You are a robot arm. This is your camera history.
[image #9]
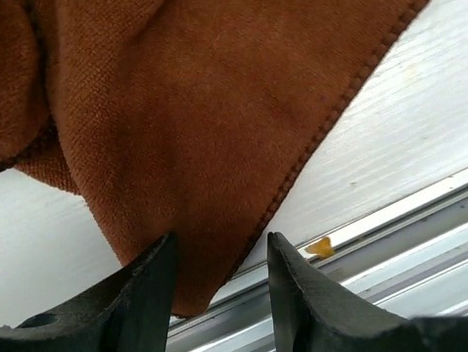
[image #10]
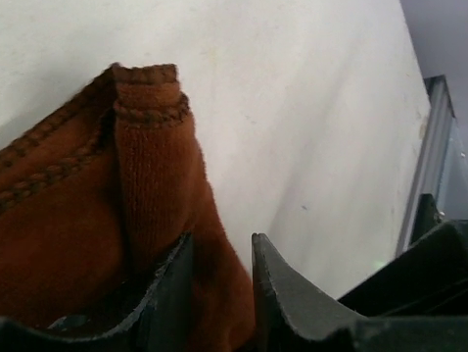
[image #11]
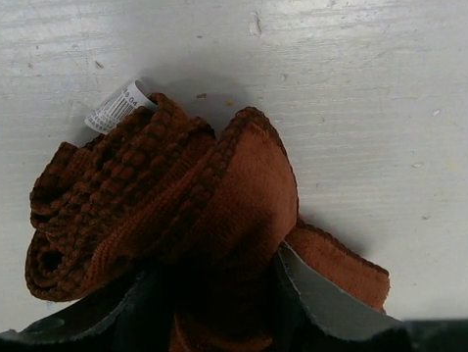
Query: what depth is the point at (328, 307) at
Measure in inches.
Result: 3.1 in
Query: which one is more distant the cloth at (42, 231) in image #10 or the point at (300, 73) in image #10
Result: the point at (300, 73) in image #10
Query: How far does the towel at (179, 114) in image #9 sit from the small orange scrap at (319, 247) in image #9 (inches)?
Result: 3.2 in
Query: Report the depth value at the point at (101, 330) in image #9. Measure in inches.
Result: 2.5 in
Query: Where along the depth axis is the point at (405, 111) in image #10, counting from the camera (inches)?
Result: 16.4 in
